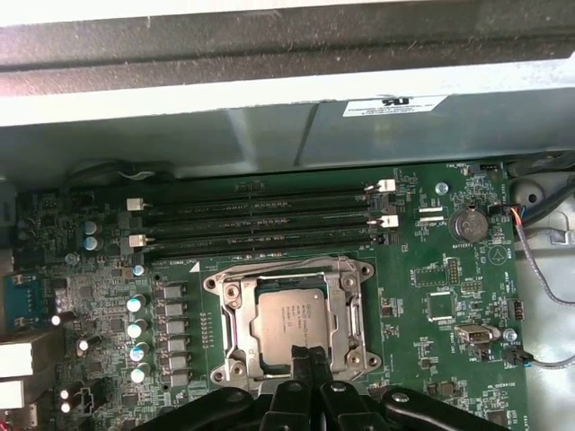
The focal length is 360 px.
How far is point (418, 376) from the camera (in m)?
0.218
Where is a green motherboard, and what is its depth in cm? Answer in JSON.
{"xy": [420, 233], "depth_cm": 22.0}
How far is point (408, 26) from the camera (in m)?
0.069
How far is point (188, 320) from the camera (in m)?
0.213
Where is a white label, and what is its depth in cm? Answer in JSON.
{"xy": [386, 108], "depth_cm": 11.4}
